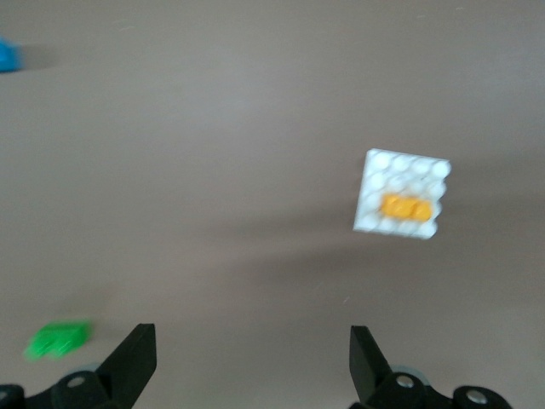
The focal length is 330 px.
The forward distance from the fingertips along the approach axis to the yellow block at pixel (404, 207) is 32.3 centimetres.
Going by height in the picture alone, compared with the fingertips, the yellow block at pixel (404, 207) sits higher.
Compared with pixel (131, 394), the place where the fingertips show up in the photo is higher.
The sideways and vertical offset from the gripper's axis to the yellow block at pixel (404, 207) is 20.0 centimetres to the right and 3.5 centimetres up.
